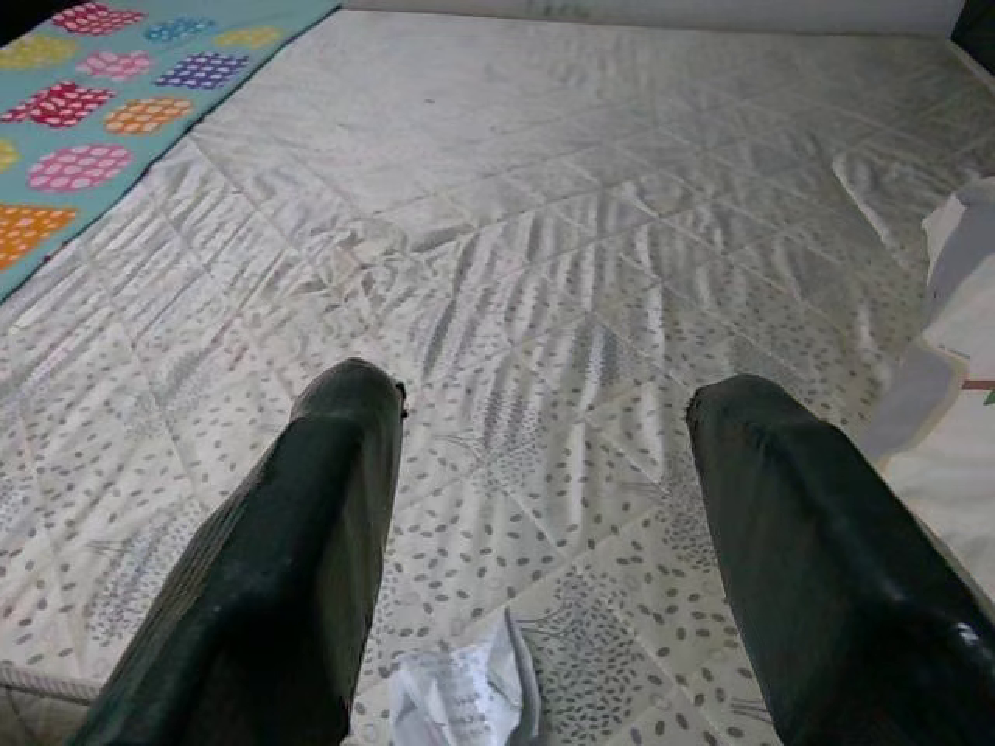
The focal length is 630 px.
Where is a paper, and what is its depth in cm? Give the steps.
Position in the image: (459, 701)
Edges: (389, 677), (535, 677)
Apparent span = 535 - 389 = 146 px
Real span ~ 9.0 cm
Depth = focal length * real span / apparent span = 630 * 9.0 / 146 = 38.8 cm
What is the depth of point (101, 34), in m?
1.18
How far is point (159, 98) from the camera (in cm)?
100.3
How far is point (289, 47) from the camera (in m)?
1.18
